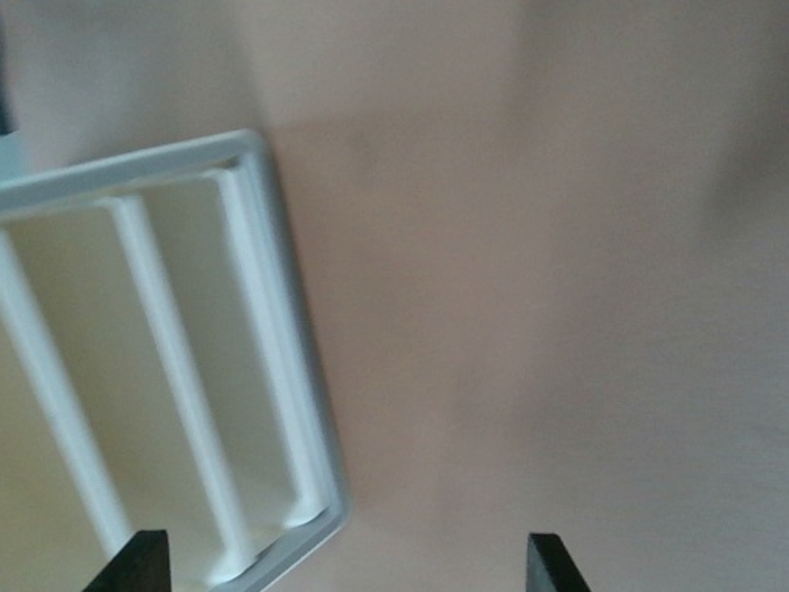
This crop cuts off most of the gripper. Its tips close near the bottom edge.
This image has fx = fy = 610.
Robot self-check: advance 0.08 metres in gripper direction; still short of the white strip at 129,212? Yep.
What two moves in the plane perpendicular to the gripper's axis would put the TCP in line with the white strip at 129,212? 12.5 centimetres to the left, 11.4 centimetres up.
